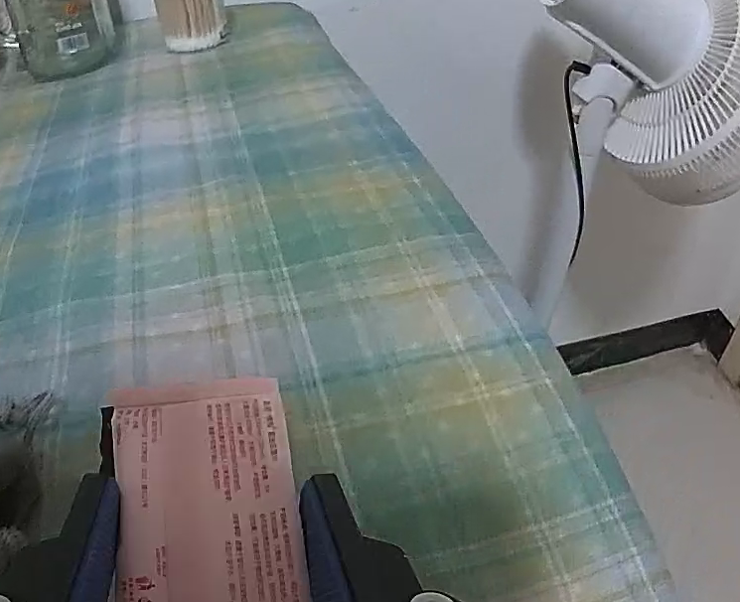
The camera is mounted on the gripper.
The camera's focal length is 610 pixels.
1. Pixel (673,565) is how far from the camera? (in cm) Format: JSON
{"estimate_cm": 89.4}
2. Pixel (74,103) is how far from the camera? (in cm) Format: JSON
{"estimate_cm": 39.3}
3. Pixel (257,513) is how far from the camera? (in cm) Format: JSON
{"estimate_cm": 11.8}
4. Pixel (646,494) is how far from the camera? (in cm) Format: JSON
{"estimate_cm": 100.0}
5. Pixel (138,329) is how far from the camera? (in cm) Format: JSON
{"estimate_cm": 22.0}
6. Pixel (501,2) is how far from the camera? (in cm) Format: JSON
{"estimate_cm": 64.1}
